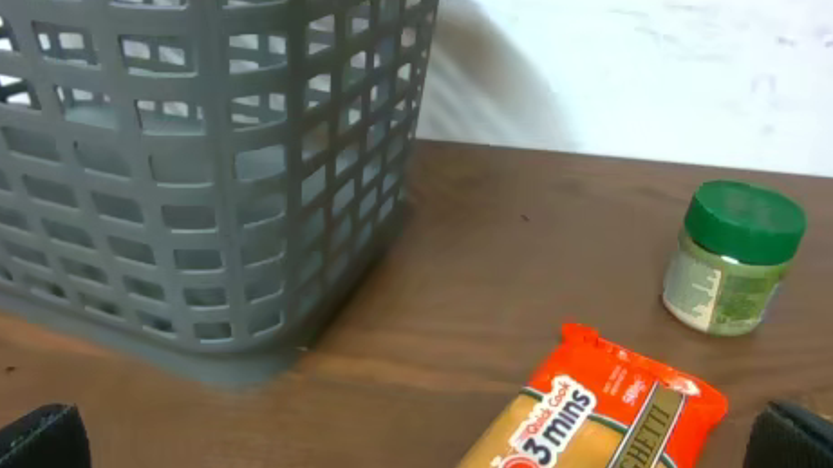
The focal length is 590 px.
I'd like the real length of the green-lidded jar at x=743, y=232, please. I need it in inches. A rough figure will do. 4
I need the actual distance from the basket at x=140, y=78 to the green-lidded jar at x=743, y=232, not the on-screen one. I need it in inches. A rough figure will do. 13
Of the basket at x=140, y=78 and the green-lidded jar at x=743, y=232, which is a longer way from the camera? green-lidded jar
